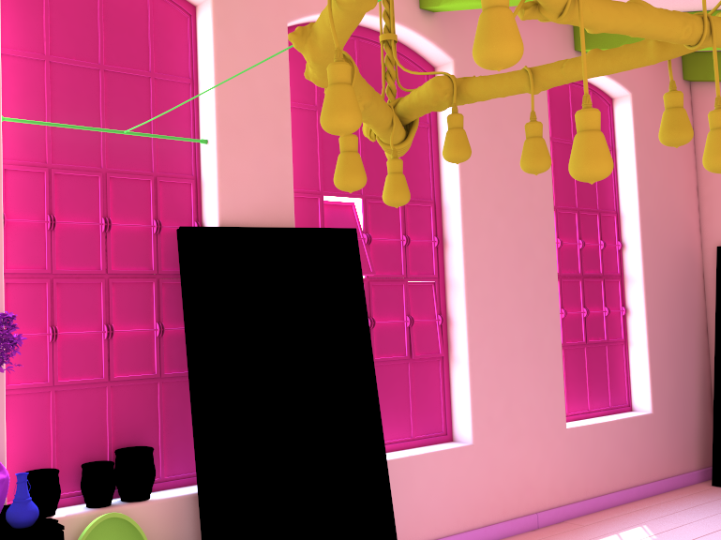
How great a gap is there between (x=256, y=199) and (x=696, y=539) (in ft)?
12.8

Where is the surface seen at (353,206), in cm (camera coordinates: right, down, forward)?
(-5, -45, 586)

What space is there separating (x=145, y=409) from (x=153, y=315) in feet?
1.75

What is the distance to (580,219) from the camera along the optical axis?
7.41 metres

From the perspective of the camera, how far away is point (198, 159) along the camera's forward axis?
4.98 m

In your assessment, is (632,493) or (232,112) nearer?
(232,112)

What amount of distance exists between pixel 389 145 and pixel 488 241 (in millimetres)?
3228

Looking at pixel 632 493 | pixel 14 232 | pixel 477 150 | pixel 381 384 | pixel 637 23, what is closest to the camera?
pixel 637 23

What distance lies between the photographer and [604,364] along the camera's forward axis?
7500mm

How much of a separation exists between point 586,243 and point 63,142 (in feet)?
15.5

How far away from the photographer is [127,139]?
15.4ft

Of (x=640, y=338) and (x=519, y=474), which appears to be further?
(x=640, y=338)

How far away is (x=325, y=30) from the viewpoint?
2150 mm

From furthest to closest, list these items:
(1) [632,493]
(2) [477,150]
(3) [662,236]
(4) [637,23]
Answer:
(3) [662,236] > (1) [632,493] > (2) [477,150] > (4) [637,23]

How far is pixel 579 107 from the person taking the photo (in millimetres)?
7553

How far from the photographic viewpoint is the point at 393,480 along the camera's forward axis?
218 inches

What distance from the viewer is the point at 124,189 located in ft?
15.3

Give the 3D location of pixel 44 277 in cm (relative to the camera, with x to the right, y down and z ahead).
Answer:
(-168, 4, 434)

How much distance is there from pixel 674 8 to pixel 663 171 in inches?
76.6

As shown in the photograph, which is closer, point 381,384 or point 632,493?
point 381,384

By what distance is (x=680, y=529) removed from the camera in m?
6.27

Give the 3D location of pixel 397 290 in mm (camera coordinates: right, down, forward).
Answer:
(259, 144, 5966)

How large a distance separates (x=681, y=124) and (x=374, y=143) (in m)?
3.45
